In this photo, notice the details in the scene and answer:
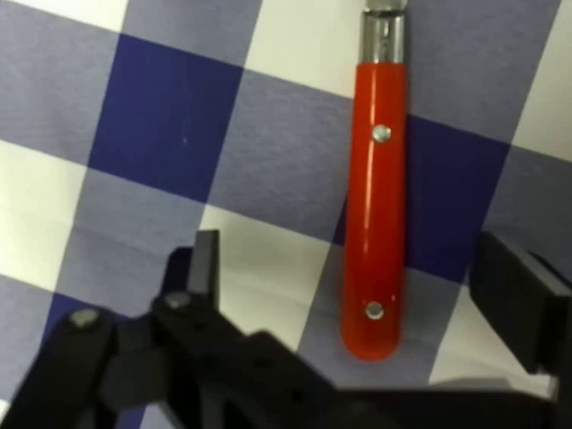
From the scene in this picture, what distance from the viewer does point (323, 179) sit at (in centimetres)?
16.9

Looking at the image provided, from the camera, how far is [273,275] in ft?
0.572

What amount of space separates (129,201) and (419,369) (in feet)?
0.344

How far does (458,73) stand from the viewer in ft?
0.533

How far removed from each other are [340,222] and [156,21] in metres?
0.084

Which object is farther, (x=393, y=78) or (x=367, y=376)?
(x=367, y=376)

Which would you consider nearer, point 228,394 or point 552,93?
point 228,394

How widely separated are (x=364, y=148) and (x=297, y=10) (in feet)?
0.153

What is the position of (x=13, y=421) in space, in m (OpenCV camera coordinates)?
(-0.042, 0.032, 0.084)

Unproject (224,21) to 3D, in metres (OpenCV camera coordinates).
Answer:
(-0.019, -0.059, 0.164)

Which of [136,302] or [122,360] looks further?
[136,302]

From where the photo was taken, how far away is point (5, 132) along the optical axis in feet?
0.567

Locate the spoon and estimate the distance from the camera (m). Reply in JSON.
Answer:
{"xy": [378, 150], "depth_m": 0.155}

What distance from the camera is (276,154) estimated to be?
169 mm

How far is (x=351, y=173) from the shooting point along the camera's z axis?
159mm

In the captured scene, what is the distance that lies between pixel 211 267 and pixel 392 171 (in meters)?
0.058

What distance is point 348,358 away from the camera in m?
0.177

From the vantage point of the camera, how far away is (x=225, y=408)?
0.097 meters
